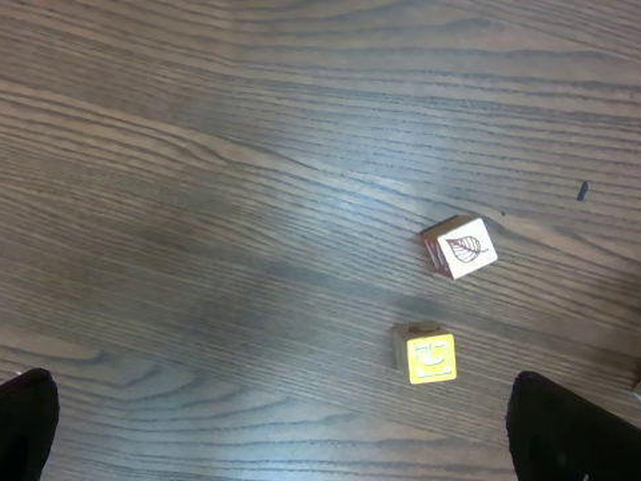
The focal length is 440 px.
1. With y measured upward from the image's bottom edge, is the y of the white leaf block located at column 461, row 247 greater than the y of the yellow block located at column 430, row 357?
yes
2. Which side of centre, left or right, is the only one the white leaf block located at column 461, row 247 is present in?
right
